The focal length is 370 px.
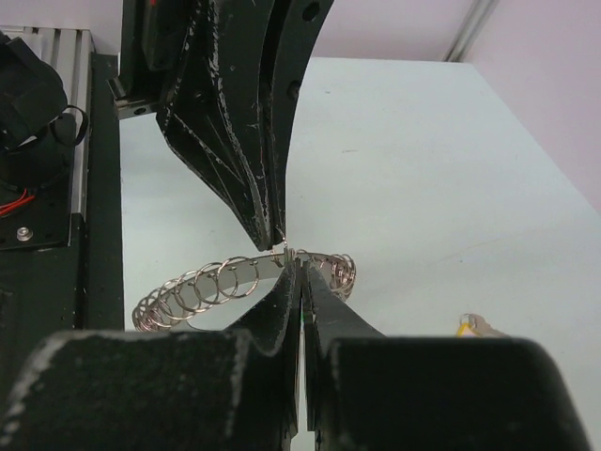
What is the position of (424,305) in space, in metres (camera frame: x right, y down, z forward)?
(0.139, 0.090, 0.424)

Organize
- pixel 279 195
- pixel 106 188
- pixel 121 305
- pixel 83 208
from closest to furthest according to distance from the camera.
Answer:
pixel 279 195 < pixel 121 305 < pixel 83 208 < pixel 106 188

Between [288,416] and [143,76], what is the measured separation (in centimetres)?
15.8

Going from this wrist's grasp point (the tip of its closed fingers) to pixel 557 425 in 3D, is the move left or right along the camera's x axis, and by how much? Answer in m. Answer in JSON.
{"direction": "right", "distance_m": 0.022}

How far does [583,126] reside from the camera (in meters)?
0.582

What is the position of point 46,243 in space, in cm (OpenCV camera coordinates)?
(-26.2, 1.6, 36.8)

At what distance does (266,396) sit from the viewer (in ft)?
0.171

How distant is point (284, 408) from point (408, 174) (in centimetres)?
52.0

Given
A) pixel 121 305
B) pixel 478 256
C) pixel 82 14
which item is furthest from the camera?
pixel 82 14

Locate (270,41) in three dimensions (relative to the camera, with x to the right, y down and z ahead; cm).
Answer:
(-1.3, -7.2, 14.1)

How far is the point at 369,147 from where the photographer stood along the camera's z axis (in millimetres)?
562

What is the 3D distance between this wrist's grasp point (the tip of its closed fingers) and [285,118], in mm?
69

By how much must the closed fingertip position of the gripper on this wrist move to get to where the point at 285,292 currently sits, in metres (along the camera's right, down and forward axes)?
(-0.004, 0.002, -0.042)

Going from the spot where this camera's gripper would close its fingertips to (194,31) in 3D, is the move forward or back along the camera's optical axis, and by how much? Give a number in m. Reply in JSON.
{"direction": "back", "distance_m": 0.019}

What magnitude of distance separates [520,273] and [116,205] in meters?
0.514

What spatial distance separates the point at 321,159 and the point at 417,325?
0.259 meters

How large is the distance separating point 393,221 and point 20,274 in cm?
41.9

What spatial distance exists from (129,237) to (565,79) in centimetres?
70.2

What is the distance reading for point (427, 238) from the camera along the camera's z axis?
483 mm

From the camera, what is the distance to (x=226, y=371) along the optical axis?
0.033 meters

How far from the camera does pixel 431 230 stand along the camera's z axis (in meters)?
0.492

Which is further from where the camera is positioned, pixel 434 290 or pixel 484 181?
pixel 484 181

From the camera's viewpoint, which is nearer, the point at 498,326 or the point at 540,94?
the point at 498,326

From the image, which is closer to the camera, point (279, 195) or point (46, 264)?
point (279, 195)

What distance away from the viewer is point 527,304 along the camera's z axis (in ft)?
1.488

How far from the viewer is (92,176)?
0.445 metres

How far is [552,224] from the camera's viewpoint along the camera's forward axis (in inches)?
21.48
